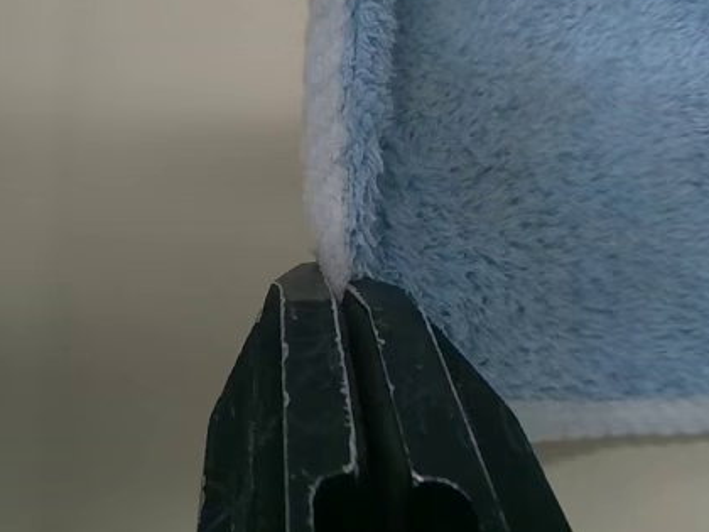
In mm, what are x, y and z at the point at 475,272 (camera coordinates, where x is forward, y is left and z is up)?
(105, -18, -1)

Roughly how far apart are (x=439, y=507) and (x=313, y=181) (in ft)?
0.148

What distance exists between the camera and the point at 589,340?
4.31 inches

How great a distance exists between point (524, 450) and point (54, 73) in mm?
134

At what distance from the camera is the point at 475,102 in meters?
0.112

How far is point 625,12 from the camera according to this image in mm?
127

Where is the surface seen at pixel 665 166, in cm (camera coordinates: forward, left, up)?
(12.1, -5.3, 1.7)

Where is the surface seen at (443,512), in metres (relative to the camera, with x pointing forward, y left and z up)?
(0.062, -0.008, -0.022)

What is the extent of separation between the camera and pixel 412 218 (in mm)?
103

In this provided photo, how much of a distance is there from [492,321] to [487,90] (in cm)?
3.9

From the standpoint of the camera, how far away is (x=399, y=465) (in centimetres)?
6.3

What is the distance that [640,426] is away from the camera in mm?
110

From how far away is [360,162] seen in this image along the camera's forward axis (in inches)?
3.62

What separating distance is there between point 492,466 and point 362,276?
0.104 feet

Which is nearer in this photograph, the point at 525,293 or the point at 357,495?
the point at 357,495

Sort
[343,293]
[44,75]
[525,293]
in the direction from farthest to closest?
[44,75] → [525,293] → [343,293]

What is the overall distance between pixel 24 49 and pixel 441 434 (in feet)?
0.452

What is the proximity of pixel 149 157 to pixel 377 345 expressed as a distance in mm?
91

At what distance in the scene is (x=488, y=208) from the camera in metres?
0.109

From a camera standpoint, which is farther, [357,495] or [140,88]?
[140,88]

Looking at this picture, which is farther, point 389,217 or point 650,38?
point 650,38

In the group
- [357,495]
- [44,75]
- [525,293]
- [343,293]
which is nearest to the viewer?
[357,495]

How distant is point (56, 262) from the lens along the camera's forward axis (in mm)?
136
